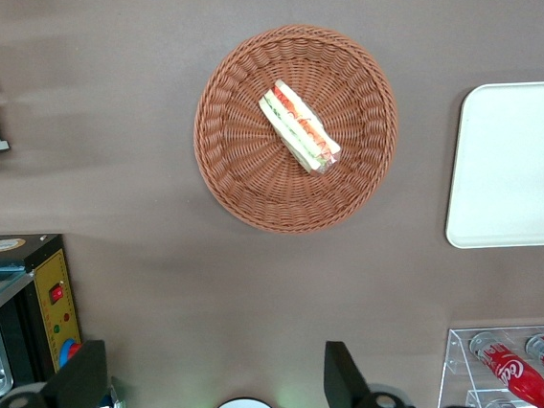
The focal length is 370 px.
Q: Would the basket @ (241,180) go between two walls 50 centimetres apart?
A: Yes
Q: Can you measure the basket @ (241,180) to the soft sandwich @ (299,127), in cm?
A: 14.0 centimetres
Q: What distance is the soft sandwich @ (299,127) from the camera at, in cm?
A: 49.2 centimetres
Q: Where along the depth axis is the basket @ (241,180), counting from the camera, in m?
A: 0.595 metres
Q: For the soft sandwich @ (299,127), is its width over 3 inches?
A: No
